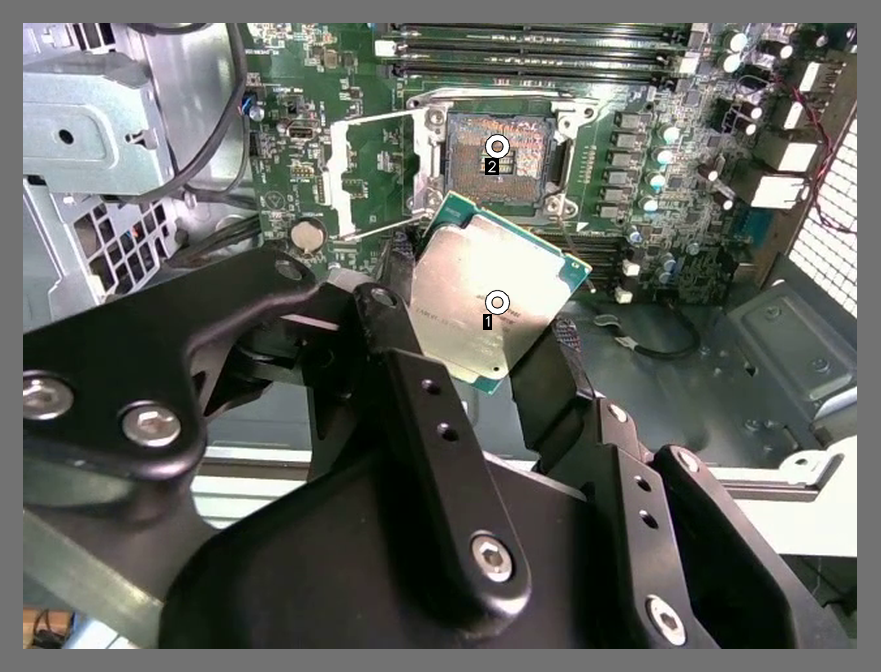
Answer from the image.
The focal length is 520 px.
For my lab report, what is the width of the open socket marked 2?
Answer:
Looks like 5.7 centimeters.
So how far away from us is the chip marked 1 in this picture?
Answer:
It's roughly 14.5 centimeters from the lens.
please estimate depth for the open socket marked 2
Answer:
Depth: 28.7 centimeters.
